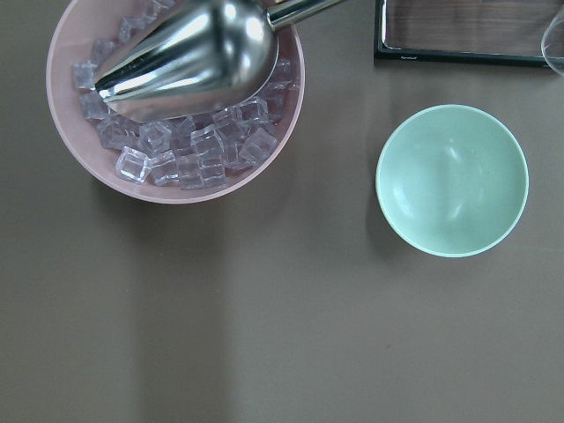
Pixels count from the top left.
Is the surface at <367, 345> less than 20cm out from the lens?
no
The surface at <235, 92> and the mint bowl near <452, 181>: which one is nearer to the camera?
the surface at <235, 92>
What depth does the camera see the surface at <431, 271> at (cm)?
40.7cm
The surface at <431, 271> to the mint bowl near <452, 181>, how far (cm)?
9.1cm
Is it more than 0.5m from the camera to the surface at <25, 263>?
no
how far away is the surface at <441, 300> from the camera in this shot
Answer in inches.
16.0in
